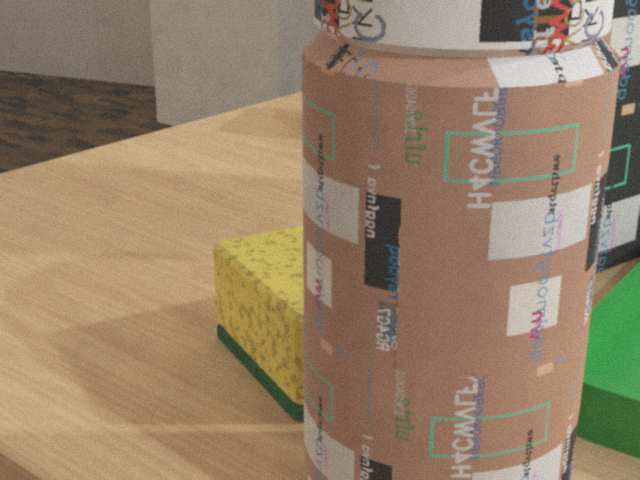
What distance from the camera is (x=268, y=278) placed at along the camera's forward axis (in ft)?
1.073

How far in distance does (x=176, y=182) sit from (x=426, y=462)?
337mm

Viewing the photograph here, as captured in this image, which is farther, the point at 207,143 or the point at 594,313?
the point at 207,143

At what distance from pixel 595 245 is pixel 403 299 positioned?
5.0 centimetres

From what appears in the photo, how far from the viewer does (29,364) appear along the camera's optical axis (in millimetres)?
352

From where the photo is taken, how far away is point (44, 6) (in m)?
4.162

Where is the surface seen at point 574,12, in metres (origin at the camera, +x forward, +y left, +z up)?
(0.199, -0.052, 0.046)

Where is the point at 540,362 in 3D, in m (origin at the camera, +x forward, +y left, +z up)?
(0.225, -0.051, -0.028)

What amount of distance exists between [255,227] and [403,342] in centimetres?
26.3

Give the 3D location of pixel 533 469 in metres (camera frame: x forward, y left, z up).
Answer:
(0.237, -0.052, -0.056)

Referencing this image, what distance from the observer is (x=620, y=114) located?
1.315ft

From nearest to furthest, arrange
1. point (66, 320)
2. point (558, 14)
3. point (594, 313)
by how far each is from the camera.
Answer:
point (558, 14)
point (594, 313)
point (66, 320)

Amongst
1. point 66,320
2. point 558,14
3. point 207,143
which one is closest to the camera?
point 558,14

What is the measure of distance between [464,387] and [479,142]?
58mm

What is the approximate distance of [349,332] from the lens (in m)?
0.228

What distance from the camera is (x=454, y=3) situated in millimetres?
193

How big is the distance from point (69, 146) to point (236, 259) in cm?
307.0

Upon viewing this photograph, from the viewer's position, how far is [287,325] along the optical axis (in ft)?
1.008

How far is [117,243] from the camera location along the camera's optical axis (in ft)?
1.503

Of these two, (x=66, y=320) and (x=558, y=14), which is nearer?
(x=558, y=14)

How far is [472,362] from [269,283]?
0.116m

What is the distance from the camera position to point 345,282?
225 millimetres
